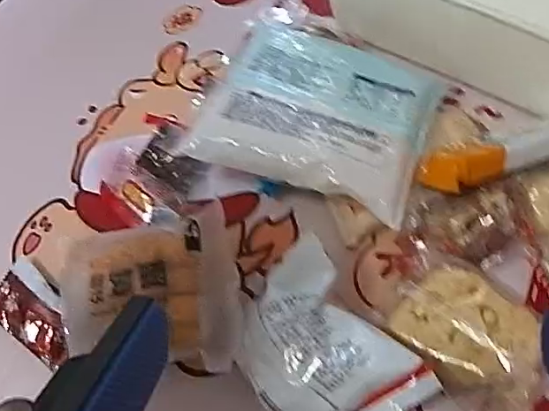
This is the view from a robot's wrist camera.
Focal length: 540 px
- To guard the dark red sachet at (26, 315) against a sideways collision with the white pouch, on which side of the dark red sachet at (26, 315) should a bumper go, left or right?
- right
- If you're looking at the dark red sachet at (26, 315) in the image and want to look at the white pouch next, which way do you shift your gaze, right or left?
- right
